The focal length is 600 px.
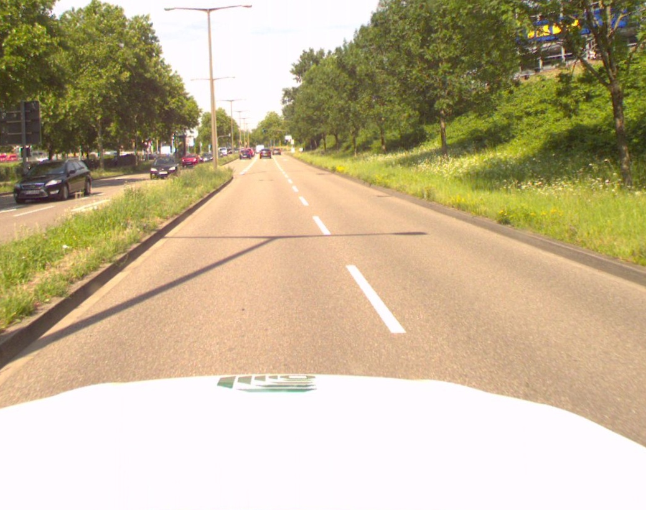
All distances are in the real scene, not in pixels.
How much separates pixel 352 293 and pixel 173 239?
494 centimetres

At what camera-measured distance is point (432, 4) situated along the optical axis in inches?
566

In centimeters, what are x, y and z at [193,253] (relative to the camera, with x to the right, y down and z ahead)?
(-202, -3, 918)

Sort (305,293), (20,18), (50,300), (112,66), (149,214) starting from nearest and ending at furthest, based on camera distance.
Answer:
(50,300), (305,293), (149,214), (20,18), (112,66)

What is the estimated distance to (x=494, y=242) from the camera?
33.2 feet

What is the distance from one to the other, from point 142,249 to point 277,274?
2742 millimetres

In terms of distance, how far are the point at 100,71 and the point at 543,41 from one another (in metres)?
39.5

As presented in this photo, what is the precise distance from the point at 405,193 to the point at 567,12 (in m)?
6.70

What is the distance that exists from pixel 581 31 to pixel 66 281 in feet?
50.0

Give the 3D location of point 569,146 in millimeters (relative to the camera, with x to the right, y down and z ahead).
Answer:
(8626, -3889, 22210)

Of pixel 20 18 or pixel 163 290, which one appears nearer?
pixel 163 290

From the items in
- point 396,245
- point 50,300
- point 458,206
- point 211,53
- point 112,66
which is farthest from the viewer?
point 112,66

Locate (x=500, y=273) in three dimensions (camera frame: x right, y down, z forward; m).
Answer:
(2.07, 0.18, 7.69)

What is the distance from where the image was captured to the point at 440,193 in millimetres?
16142

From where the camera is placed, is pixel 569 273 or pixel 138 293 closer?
pixel 138 293

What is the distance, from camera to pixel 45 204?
2014 centimetres

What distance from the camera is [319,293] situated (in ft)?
22.0

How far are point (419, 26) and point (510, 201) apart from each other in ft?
55.4

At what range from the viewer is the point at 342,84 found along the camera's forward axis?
4186 cm

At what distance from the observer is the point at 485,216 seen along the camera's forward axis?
489 inches

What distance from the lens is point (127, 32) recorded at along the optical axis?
47.5 metres

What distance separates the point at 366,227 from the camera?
12.2 m

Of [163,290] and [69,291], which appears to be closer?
[69,291]
